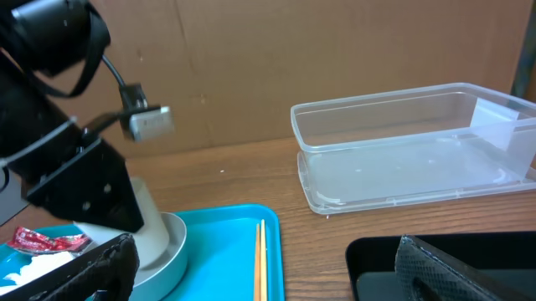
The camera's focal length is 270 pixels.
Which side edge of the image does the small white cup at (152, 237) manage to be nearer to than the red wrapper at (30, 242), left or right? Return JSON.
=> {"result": "right"}
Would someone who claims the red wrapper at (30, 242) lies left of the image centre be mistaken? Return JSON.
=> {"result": "no"}
